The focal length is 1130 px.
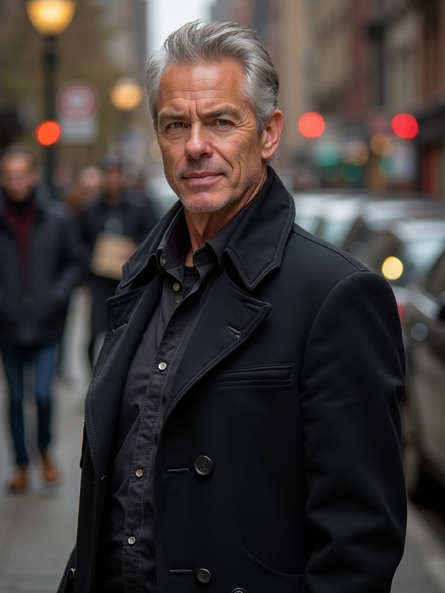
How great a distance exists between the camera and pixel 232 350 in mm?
2281

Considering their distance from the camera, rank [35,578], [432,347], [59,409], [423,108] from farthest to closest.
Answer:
[423,108]
[59,409]
[432,347]
[35,578]

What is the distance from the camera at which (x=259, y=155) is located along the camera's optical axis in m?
2.52

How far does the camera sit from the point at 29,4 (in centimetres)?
1282

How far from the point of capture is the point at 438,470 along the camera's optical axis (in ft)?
20.8

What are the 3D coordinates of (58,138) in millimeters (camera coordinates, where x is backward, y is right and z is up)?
(-13672, -1988, 1911)

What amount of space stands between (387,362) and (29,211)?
17.3ft

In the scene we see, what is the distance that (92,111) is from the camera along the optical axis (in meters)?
18.0

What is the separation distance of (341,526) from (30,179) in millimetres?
5350

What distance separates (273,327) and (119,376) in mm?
424

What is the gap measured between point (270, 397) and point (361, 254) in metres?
8.10

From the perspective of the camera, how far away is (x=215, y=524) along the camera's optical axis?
228cm

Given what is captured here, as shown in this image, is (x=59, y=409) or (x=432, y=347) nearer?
(x=432, y=347)

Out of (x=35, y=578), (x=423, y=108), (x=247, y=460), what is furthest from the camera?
(x=423, y=108)

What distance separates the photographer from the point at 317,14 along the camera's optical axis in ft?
216

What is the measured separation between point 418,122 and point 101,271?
2880 cm

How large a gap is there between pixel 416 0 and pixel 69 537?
107ft

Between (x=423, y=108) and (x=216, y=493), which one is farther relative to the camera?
(x=423, y=108)

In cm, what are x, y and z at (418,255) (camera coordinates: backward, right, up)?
(-899, 156, 33)

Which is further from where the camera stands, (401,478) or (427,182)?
(427,182)

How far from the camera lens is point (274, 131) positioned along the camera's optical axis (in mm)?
2570

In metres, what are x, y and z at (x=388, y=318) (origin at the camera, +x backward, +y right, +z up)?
(-2.29, 0.34, -0.04)

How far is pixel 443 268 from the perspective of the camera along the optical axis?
24.0 feet
